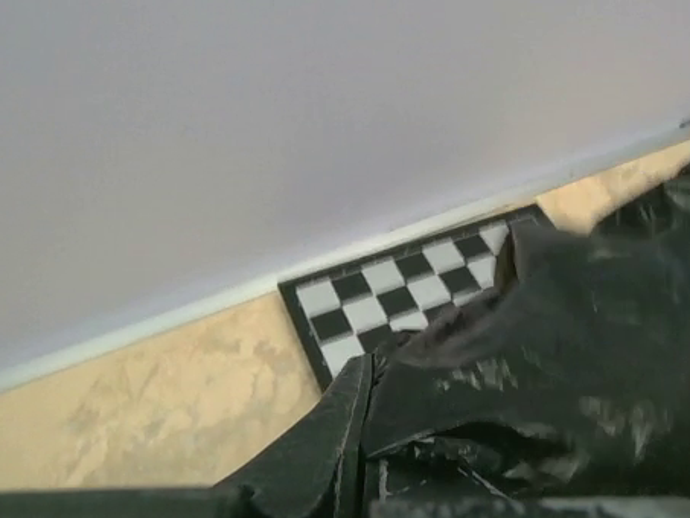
Query: Between the surface at <354, 46> and the surface at <544, 118>, which is nearer the lens?
Options: the surface at <544, 118> | the surface at <354, 46>
Result: the surface at <354, 46>
Query: Can you tell how far the surface at <127, 442> is from the camera?
Options: 53.6 cm | 25.3 cm | 17.4 cm | 36.8 cm
Result: 53.6 cm
Query: please estimate depth for the surface at <207, 401>
Options: 39.0 cm | 55.9 cm | 80.1 cm
Result: 55.9 cm
Query: From where this photo was taken, how far away is the surface at <60, 415>?
Options: 55.5 cm | 32.9 cm
Result: 55.5 cm
Query: Please verify whether the lens is less than 27 cm from the surface at <313, 192>.
Options: Yes | No
Result: No
Query: Next, the distance between the surface at <127, 442> and the surface at <354, 46>.
Options: 39.7 cm | 20.5 cm
Result: 39.7 cm
